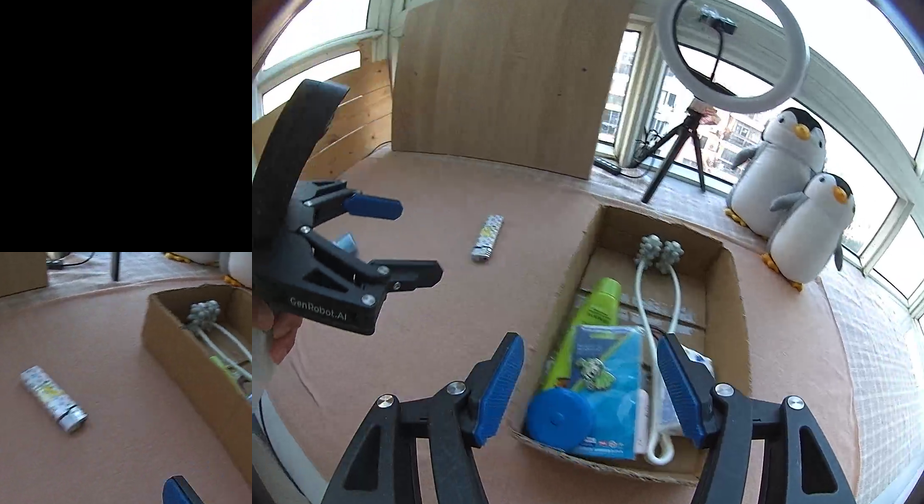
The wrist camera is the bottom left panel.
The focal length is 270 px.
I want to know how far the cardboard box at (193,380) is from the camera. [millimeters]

I'd estimate 264 mm.

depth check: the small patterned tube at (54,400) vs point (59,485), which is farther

That would be the small patterned tube at (54,400).

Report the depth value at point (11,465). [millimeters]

It's about 200 mm away.

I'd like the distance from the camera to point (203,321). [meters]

Somewhere near 0.327 m.

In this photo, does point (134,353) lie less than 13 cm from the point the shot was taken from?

no

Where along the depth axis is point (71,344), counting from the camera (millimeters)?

312 mm from the camera.

